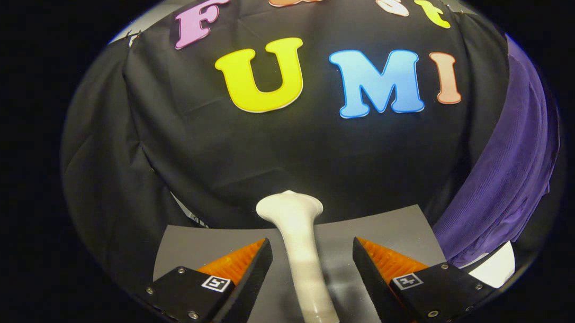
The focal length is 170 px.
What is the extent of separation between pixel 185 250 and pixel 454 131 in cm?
109.9

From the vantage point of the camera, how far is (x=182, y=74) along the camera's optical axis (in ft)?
1.56

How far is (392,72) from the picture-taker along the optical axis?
1.538 ft

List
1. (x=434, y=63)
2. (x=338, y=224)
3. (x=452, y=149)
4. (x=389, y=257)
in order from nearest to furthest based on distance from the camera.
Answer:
(x=389, y=257) < (x=338, y=224) < (x=434, y=63) < (x=452, y=149)

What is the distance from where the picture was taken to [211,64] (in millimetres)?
481

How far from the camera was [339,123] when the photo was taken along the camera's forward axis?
23.79 inches

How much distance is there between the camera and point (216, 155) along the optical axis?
0.65 meters

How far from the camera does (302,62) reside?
0.50 m

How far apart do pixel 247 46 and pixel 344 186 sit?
0.76 metres

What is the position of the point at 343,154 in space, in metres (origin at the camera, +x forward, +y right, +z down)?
(0.659, 0.219, -0.033)

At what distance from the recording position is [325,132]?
2.045 feet

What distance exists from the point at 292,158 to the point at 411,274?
0.62 metres

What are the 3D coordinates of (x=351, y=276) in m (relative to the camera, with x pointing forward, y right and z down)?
(0.176, 0.082, 0.181)

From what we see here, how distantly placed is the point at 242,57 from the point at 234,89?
13.7cm

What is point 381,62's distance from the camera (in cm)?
45.7

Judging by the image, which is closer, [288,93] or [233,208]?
[288,93]

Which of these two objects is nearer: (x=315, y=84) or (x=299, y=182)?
(x=315, y=84)

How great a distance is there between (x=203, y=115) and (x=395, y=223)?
677mm

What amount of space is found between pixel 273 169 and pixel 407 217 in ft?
1.77

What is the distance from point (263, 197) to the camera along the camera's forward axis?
0.76 m

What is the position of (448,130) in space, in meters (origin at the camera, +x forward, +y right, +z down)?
(0.529, 0.725, -0.179)

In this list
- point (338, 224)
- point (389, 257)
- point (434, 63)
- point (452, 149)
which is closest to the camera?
point (389, 257)
